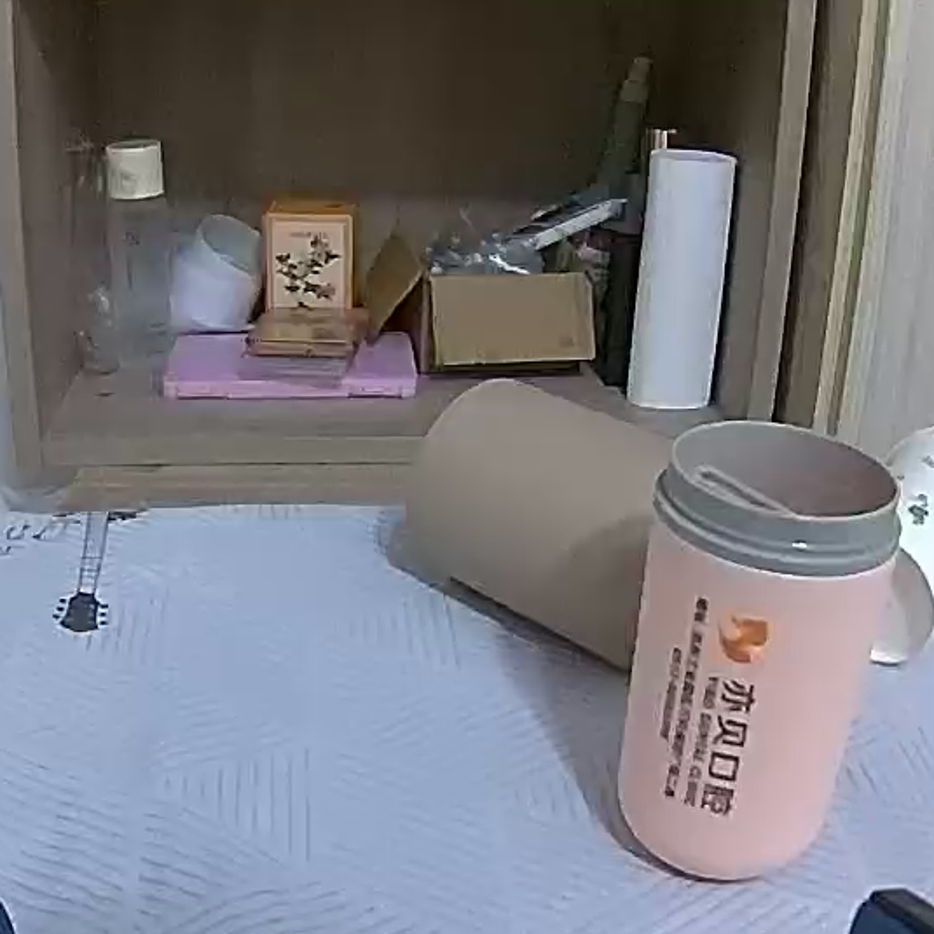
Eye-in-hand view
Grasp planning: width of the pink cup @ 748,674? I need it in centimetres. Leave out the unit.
6.0
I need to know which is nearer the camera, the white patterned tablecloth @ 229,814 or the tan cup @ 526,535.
white patterned tablecloth
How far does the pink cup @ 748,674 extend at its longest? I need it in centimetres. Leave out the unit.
12.2
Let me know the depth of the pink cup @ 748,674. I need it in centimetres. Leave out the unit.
30.5
